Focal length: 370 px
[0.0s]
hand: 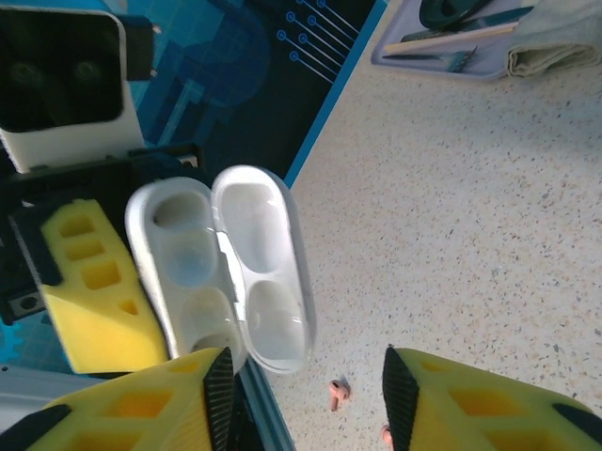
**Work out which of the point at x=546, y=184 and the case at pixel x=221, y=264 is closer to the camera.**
the case at pixel x=221, y=264

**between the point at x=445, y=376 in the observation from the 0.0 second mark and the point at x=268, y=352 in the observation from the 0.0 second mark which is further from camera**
the point at x=268, y=352 in the observation from the 0.0 second mark

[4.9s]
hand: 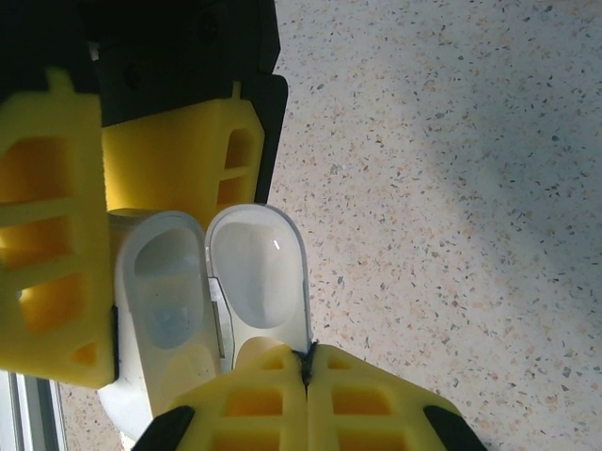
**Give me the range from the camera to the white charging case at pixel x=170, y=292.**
7.7 cm

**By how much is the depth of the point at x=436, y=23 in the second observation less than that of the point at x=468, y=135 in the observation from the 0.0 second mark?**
14.5 cm

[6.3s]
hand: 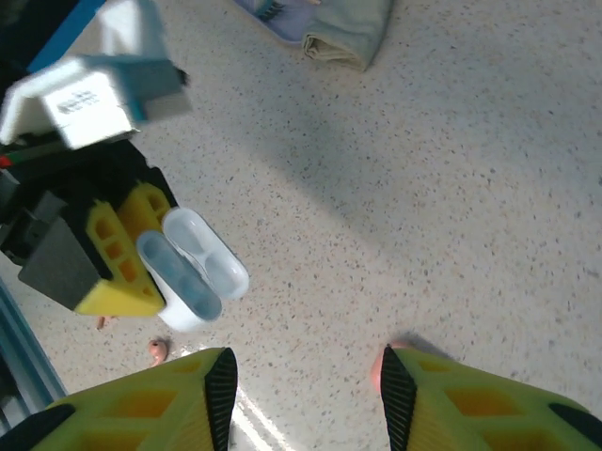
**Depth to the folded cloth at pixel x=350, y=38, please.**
35.5 cm

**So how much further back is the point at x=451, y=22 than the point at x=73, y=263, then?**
19.7 cm

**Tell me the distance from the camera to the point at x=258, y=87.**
42.1 cm

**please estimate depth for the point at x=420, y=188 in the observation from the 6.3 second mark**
33.3 cm

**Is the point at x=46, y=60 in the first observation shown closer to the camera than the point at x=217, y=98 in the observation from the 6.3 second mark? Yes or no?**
yes

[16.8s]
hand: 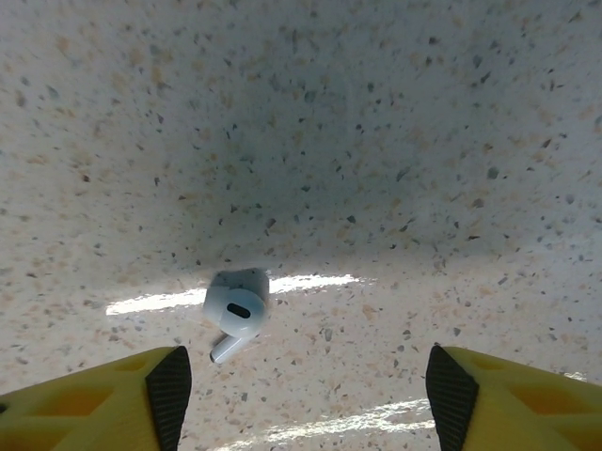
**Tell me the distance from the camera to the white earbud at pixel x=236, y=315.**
11.3 cm

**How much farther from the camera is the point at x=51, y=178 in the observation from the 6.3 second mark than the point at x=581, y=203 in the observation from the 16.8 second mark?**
4.5 cm

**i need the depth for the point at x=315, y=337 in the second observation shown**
22.8 cm

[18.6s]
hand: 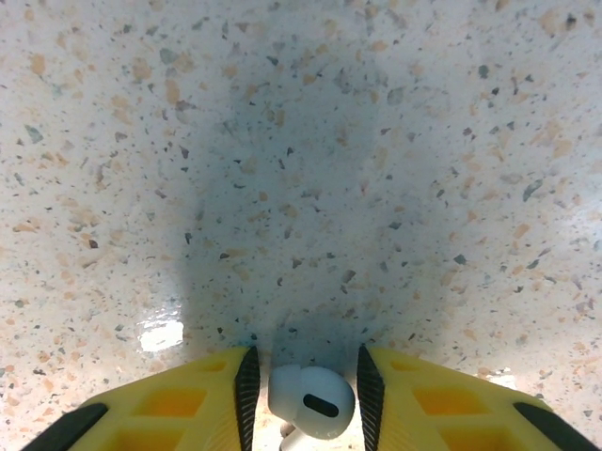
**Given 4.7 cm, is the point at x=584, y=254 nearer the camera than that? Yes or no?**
no

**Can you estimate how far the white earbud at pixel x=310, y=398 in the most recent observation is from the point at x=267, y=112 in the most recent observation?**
6.3 cm

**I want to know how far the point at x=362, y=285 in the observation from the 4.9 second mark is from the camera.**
22.3 cm

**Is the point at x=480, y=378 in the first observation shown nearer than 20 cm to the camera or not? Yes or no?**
yes

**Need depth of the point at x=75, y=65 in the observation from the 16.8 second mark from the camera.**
10.3 cm

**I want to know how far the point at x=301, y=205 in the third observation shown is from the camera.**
36.6 cm

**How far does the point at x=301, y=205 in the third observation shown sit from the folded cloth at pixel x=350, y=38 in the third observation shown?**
16.9 cm

